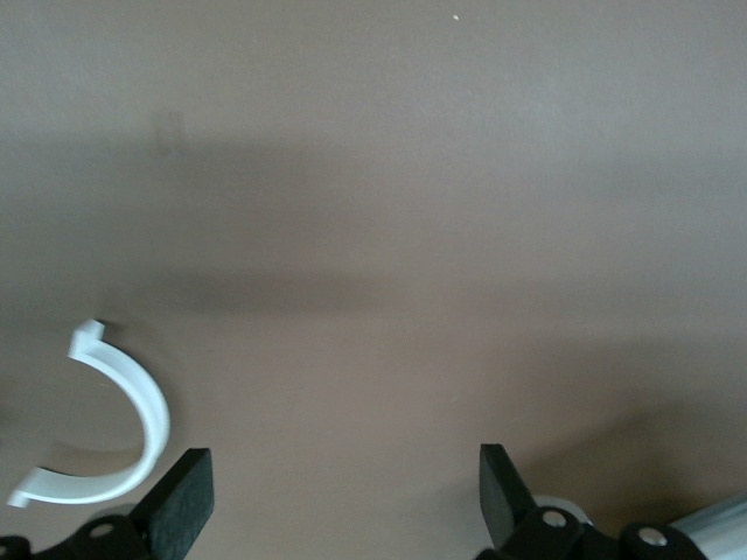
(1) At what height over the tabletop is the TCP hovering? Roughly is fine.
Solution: 21 cm.
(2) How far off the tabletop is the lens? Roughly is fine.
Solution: 34 cm.
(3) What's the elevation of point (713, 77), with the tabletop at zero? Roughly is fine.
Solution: 0 cm.
